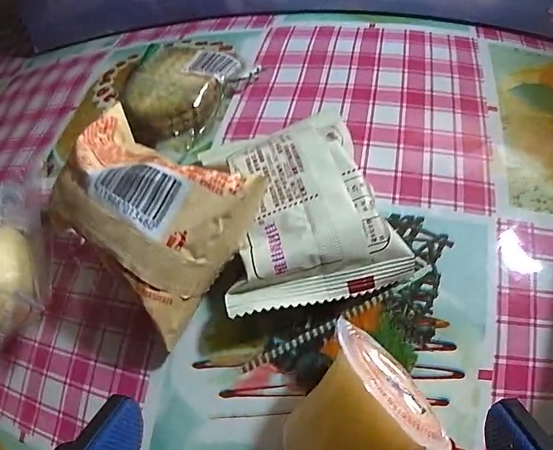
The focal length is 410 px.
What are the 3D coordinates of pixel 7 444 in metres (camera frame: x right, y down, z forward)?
(-0.130, 0.096, 0.143)

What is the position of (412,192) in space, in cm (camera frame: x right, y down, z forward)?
(5.5, -1.4, 16.1)

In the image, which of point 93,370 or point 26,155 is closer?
point 93,370

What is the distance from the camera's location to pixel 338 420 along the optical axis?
9.5 centimetres

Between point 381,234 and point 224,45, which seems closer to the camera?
point 381,234

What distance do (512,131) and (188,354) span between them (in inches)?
6.75

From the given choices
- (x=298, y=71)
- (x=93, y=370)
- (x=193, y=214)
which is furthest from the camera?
(x=298, y=71)

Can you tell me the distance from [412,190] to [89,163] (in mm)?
128

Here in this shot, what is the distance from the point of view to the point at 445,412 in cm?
11.8

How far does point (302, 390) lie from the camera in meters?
0.132

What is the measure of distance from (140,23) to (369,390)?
29.5 cm

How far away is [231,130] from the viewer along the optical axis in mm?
198

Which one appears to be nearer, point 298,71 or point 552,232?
point 552,232

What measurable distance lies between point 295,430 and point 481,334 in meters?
0.073

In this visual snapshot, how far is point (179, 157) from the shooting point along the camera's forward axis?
0.196 m

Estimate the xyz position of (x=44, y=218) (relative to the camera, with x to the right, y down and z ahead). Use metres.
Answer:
(-0.107, -0.006, 0.169)

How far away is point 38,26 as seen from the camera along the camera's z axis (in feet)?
0.960

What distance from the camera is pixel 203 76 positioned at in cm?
19.3

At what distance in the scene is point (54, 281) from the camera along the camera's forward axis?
0.179 m

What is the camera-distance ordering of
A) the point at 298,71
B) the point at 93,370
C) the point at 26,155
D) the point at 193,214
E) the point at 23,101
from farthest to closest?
the point at 23,101 > the point at 26,155 > the point at 298,71 > the point at 93,370 > the point at 193,214

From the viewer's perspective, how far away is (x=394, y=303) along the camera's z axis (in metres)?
0.141

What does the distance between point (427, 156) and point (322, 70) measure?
0.254 feet

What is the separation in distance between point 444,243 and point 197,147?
0.121m
